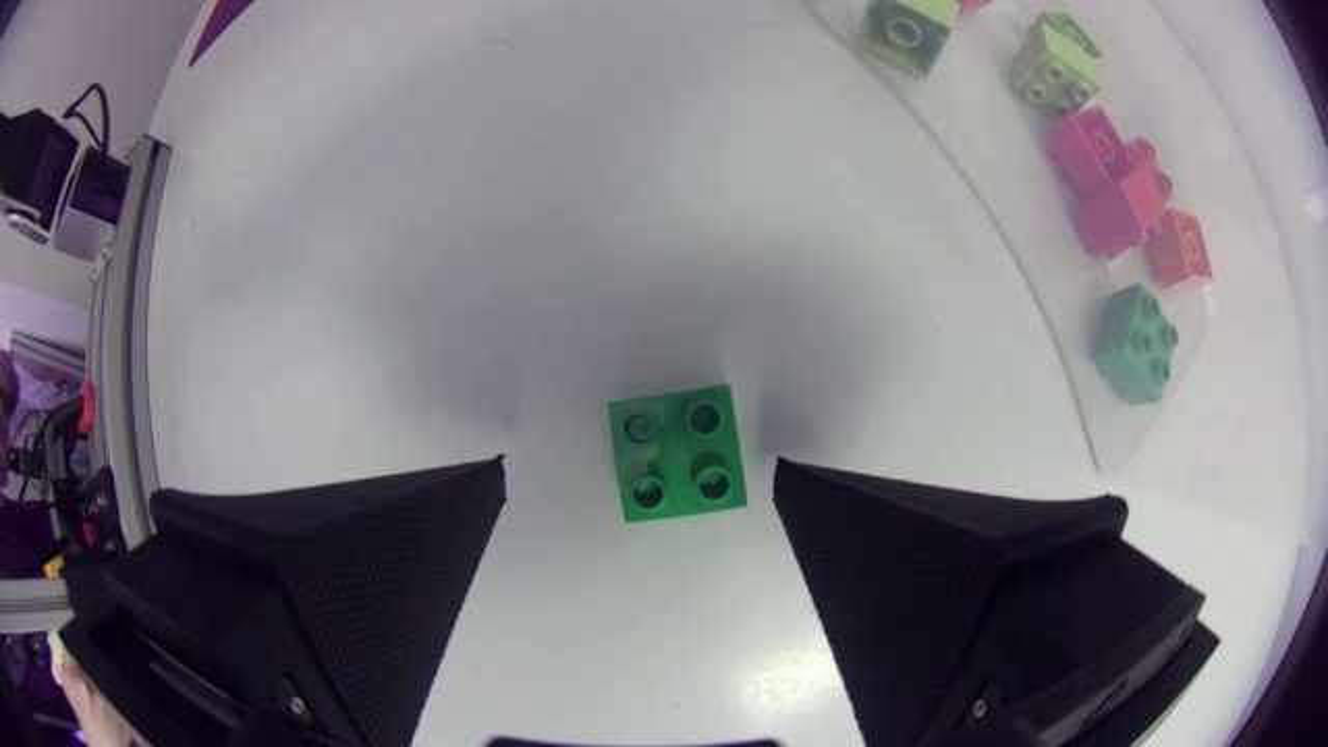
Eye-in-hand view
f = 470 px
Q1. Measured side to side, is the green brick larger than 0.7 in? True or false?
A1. True

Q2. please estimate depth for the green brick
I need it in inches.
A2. 4.5

